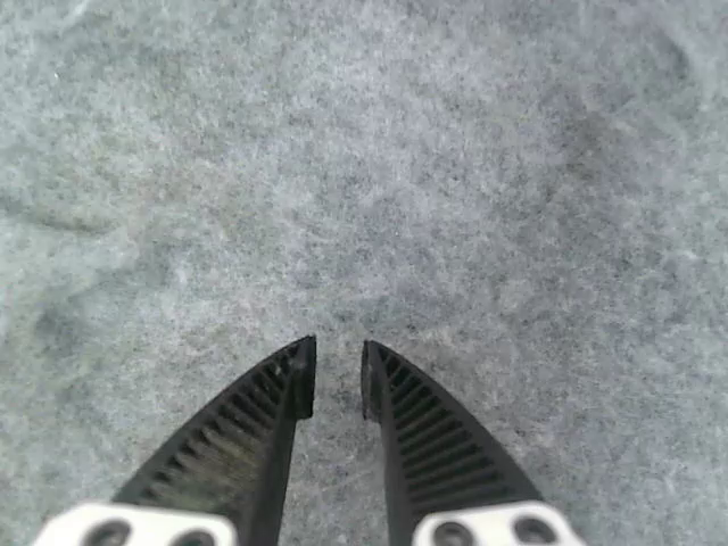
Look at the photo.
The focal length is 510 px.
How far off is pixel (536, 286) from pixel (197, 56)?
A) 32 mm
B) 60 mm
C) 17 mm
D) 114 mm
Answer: D
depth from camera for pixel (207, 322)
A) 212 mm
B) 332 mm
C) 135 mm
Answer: C
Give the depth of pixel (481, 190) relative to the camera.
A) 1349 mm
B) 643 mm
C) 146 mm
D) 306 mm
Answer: C
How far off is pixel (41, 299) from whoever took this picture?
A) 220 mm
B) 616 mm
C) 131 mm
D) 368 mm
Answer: C
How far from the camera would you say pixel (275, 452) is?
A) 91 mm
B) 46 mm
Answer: A
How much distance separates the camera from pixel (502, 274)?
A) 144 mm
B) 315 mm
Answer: A
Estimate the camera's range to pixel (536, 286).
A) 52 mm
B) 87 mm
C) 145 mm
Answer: C
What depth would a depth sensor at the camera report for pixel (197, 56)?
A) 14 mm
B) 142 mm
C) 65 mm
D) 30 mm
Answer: B
